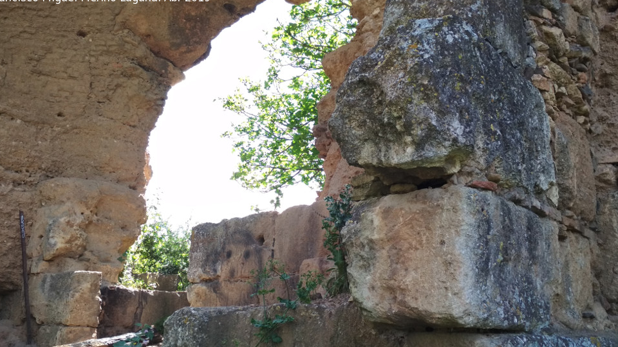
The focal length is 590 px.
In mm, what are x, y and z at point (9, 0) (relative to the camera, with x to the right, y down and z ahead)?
(-3195, -1843, 6371)

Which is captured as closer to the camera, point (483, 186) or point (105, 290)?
point (483, 186)

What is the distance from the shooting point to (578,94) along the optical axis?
3.32 m

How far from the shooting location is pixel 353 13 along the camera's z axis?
448cm

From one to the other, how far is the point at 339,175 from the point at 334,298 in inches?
49.5

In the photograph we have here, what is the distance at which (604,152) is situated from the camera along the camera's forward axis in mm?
3469

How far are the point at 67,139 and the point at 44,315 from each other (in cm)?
190

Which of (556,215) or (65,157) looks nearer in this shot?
(556,215)

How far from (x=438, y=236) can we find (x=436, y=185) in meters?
0.26

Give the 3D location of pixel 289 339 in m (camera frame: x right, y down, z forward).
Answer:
(-0.09, 0.78, 2.81)

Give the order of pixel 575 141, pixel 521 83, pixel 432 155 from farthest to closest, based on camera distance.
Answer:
pixel 575 141 > pixel 521 83 > pixel 432 155

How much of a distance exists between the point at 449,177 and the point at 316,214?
1877 mm

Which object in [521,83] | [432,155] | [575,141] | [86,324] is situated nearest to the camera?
[432,155]

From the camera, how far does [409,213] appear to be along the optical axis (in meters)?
2.22

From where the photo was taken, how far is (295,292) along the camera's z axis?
12.3 feet

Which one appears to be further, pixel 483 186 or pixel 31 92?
pixel 31 92

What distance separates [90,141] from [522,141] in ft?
17.2

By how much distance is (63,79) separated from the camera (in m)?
6.57

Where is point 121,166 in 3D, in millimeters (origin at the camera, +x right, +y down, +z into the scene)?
(-2118, -77, 6759)

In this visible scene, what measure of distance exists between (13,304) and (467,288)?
214 inches

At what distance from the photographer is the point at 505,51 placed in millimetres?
2684

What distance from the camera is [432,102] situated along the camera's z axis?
2187 mm

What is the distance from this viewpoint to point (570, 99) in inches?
129
